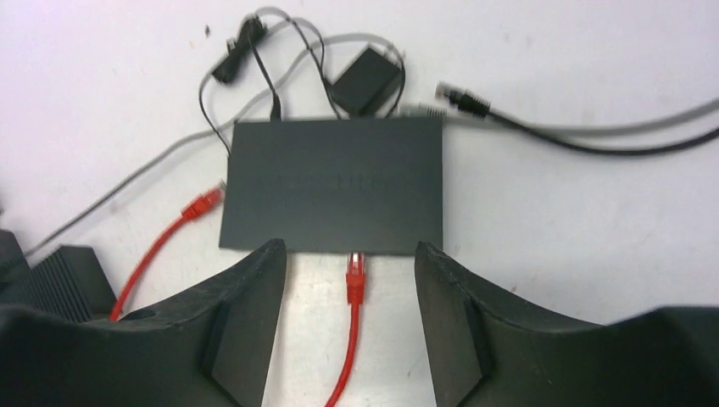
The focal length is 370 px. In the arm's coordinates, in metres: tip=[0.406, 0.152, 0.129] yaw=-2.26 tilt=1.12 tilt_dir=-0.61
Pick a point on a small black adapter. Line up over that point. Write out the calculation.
Small black adapter: pixel (365, 85)
Spot straight below the gripper: (378, 268)
Gap right in the image ≈ -0.005 m
Gap up in the image ≈ 0.135 m
Image right, in the arm's axes = (cos(yaw), sin(yaw)) = (cos(-2.26), sin(-2.26)) = (-0.636, -0.772)
Image up, in the arm's axes = (-sin(yaw), cos(yaw)) = (0.772, -0.636)
Move = gap right * image right + gap up * image up = -0.005 * (-0.636, -0.772) + 0.135 * (0.772, -0.636) = (0.107, -0.082) m
Goal = tip + move = (0.406, 0.152) + (0.107, -0.082) = (0.513, 0.070) m
Distance to move = sqrt(0.107^2 + (-0.082)^2) = 0.135 m
Lined up before the move (within 0.02 m)? 0.135 >= 0.02, so no
